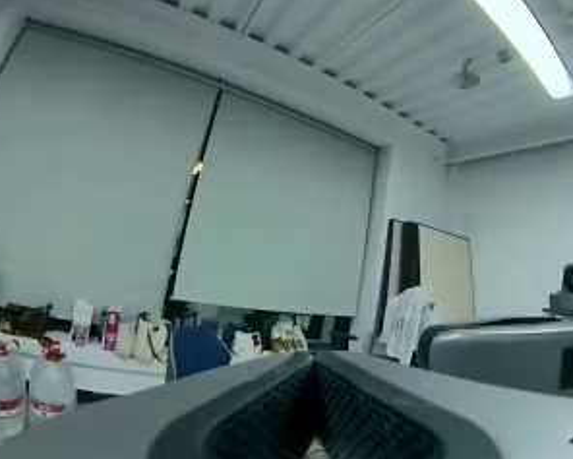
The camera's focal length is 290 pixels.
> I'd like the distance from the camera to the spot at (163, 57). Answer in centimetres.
Roughly 214 cm from the viewpoint.
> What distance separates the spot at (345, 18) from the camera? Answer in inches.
Around 70 in.
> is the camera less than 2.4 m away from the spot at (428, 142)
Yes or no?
no
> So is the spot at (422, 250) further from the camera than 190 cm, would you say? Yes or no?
yes
